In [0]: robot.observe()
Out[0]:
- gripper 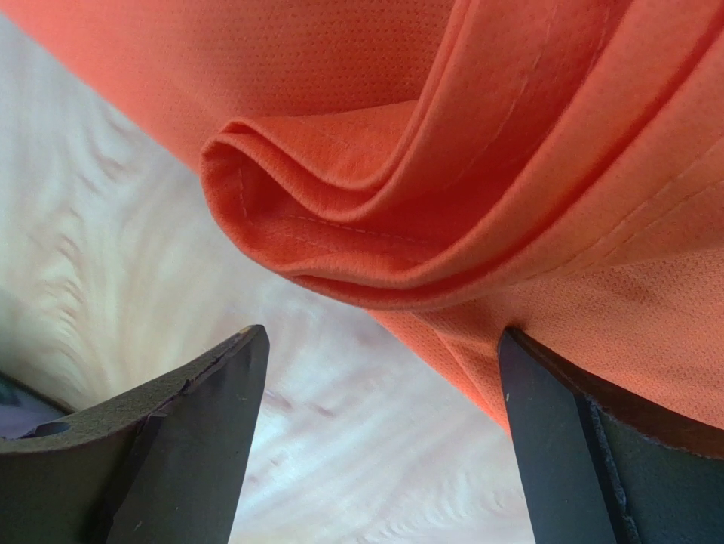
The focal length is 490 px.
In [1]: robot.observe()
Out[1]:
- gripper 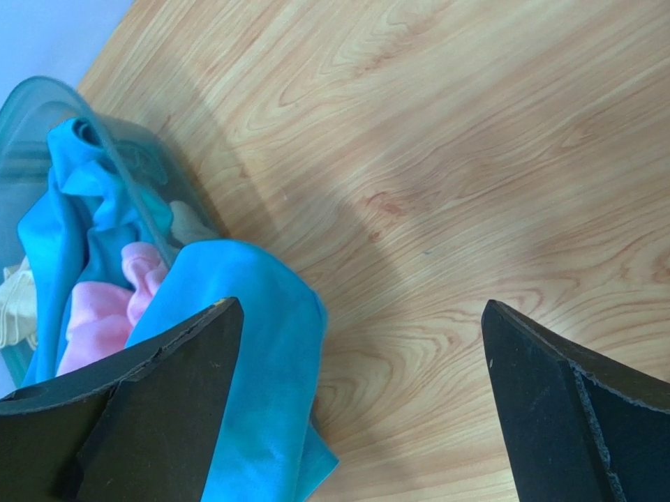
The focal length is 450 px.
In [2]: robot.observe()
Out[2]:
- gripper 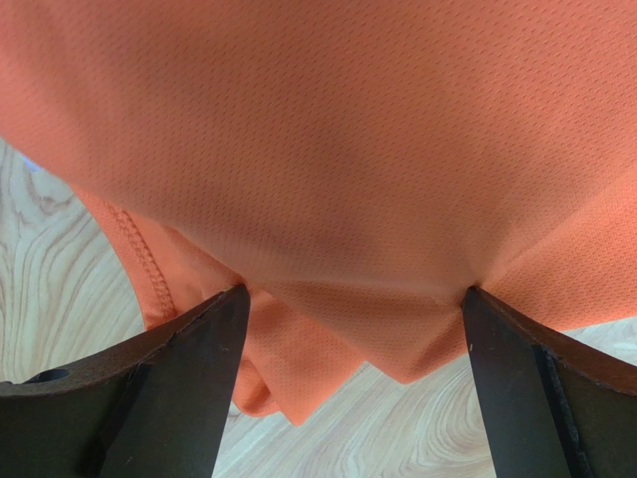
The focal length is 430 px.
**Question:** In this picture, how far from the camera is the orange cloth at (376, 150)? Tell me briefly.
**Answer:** The camera is 10.9 cm from the orange cloth at (376, 150).

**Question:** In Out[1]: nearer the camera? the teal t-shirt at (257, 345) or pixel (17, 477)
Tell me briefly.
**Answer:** pixel (17, 477)

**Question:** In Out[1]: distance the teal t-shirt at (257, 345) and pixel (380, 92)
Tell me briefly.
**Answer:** Roughly 15.4 cm in a straight line.

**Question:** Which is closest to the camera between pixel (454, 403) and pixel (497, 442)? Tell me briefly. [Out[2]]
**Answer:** Closer: pixel (497, 442)

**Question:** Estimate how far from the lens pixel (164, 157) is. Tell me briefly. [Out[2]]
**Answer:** It's roughly 11.2 cm from the lens.

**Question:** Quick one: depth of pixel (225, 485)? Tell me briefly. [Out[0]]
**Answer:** About 11.2 cm.

